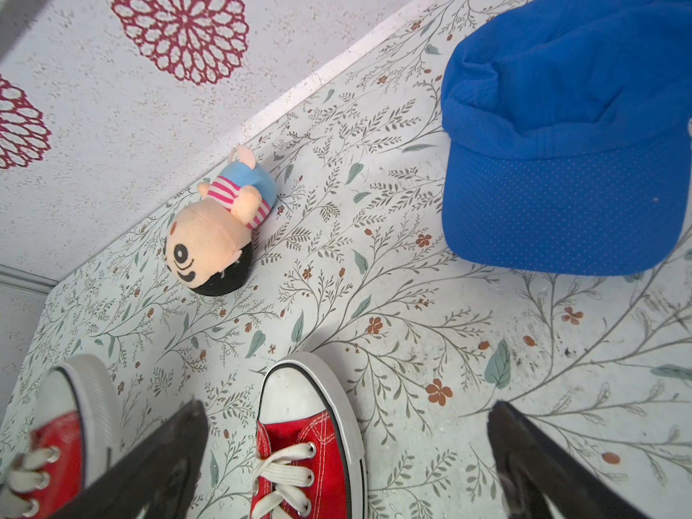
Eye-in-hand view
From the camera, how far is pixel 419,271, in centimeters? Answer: 27.9
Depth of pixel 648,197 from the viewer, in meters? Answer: 0.195
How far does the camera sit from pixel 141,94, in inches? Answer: 19.0
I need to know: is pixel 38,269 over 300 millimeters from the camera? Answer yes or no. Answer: yes
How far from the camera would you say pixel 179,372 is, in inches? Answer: 15.5
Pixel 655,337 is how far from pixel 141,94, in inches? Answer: 27.0
